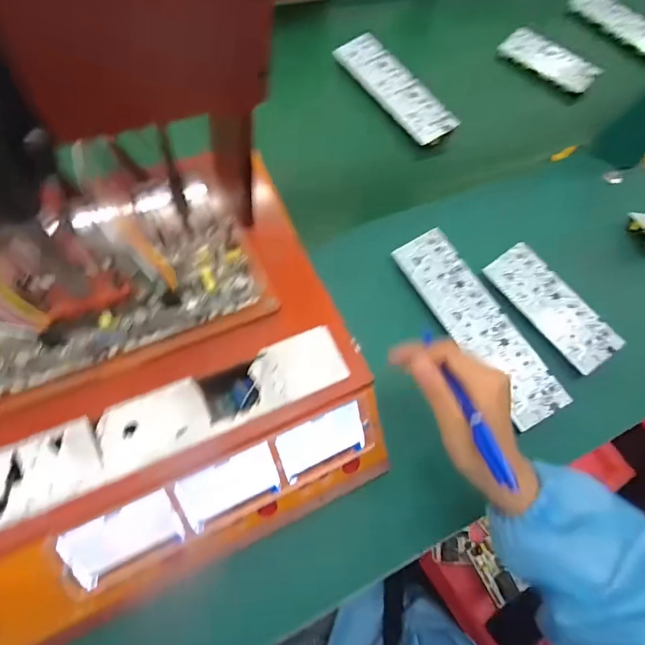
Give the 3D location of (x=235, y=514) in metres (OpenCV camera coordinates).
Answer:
(-0.070, 0.155, 0.344)

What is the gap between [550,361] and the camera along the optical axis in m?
0.48

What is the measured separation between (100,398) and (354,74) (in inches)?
24.37

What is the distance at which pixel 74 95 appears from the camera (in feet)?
0.73

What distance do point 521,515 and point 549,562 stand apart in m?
0.04

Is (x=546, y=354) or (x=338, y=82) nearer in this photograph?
(x=546, y=354)

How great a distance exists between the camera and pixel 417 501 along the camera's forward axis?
43.6 cm

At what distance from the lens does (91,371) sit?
1.067ft

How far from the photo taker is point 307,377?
35.2 cm

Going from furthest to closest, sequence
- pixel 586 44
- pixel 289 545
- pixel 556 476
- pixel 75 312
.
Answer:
pixel 586 44, pixel 289 545, pixel 556 476, pixel 75 312

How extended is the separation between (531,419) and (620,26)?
0.84 meters

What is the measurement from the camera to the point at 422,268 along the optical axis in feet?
1.62

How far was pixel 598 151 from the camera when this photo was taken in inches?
25.61

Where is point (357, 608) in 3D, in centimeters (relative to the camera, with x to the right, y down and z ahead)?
(4.0, 33.2, 49.4)

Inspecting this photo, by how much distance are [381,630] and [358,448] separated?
26.1cm

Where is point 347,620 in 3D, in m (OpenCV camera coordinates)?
(0.028, 0.335, 0.479)

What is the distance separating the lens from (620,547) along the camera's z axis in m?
0.31

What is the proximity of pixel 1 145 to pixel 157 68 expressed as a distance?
0.10 meters

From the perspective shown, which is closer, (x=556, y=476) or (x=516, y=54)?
(x=556, y=476)

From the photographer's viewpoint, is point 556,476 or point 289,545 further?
point 289,545

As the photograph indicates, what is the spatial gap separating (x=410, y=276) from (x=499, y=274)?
110 mm

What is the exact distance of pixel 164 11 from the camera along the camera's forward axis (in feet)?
0.79

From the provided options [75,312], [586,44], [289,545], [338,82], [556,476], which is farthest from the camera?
[586,44]
